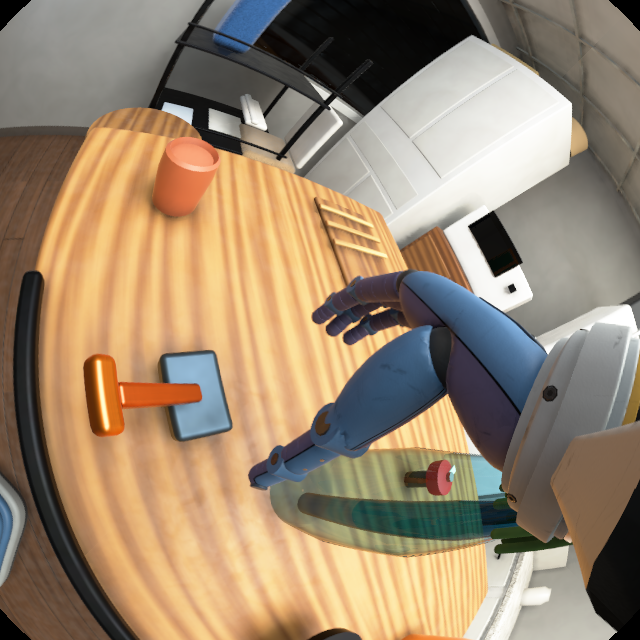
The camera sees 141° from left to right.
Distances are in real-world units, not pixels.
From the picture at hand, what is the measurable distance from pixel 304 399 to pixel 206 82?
1.97 m

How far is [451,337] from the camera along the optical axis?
3.15 inches

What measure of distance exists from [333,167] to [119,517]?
7.104 feet

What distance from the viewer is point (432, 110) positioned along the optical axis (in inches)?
45.24

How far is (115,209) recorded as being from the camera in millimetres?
274

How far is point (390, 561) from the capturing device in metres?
0.33

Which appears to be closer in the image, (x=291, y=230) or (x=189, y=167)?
(x=189, y=167)

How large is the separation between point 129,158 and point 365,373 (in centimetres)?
51.7

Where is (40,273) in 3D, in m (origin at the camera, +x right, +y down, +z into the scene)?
(-0.311, -0.052, 0.164)

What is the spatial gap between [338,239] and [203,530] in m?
0.58

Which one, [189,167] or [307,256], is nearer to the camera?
[189,167]

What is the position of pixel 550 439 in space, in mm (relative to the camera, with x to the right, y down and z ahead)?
(48, 25, 34)

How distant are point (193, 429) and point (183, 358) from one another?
7.5 centimetres

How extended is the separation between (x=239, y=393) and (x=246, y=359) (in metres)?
0.05

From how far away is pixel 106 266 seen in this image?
248 mm

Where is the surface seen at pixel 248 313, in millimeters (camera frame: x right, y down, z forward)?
(-105, -10, 371)

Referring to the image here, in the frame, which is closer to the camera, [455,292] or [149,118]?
[455,292]

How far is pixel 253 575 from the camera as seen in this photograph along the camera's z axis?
0.670 ft

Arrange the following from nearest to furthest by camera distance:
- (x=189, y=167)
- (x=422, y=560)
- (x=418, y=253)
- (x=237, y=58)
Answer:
1. (x=189, y=167)
2. (x=422, y=560)
3. (x=237, y=58)
4. (x=418, y=253)

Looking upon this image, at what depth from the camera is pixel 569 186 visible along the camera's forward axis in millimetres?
1331

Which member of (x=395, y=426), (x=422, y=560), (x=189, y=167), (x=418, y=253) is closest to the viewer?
(x=395, y=426)

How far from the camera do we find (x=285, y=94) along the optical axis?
1373 mm

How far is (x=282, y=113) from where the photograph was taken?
153.4 centimetres
